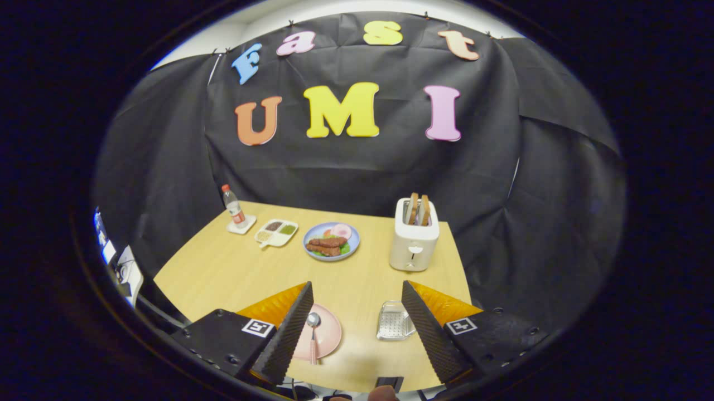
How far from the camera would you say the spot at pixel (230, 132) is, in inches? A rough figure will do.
33
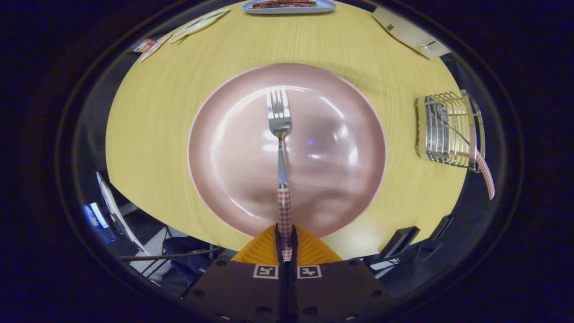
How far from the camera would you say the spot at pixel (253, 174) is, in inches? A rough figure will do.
7
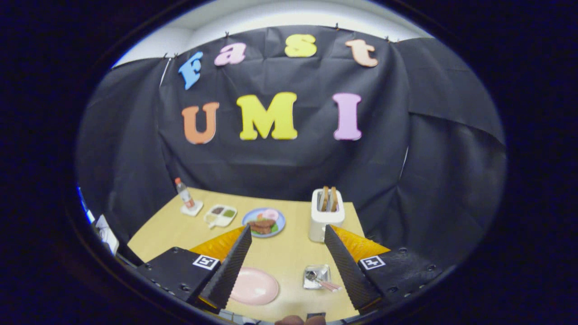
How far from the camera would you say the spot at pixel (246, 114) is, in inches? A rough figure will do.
33
